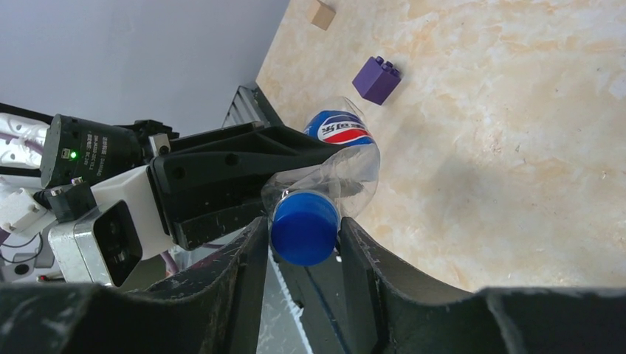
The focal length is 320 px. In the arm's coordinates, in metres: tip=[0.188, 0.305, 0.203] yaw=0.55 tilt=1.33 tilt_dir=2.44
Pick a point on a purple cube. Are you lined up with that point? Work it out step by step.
Purple cube: at (376, 80)
Going straight down, the gripper lands at: (304, 223)
Gap right in the image ≈ -0.075 m (measured in the arm's xy plane; from this camera angle, the point appears right of the landing spot)
Gap up in the image ≈ 0.184 m
Image right, in the arm's axes = (cos(yaw), sin(yaw)) = (cos(0.55), sin(0.55)) = (0.853, 0.523)
Image up, in the arm's axes = (-sin(yaw), cos(yaw)) = (-0.523, 0.853)
Move = gap right × image right + gap up × image up = -0.075 × (0.853, 0.523) + 0.184 × (-0.523, 0.853) = (-0.160, 0.118) m
New position = tip + move = (0.188, 0.305) + (-0.160, 0.118) = (0.028, 0.423) m
Length of the move = √((-0.160)² + 0.118²) = 0.199 m
Lined up (within 0.02 m)? 0.199 ≥ 0.02, so no
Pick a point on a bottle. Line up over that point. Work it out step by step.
Bottle: at (314, 195)
Going straight down, the gripper lands at: (304, 223)
Gap right in the image ≈ 0.005 m
Gap up in the image ≈ 0.012 m
Image right, in the arm's axes = (cos(yaw), sin(yaw)) = (cos(0.55), sin(0.55)) = (0.853, 0.523)
Image up, in the arm's axes = (-sin(yaw), cos(yaw)) = (-0.523, 0.853)
Move = gap right × image right + gap up × image up = 0.005 × (0.853, 0.523) + 0.012 × (-0.523, 0.853) = (-0.002, 0.013) m
New position = tip + move = (0.188, 0.305) + (-0.002, 0.013) = (0.186, 0.318) m
Length of the move = √((-0.002)² + 0.013²) = 0.013 m
Lined up to begin with (within 0.02 m)? 0.013 < 0.02, so yes
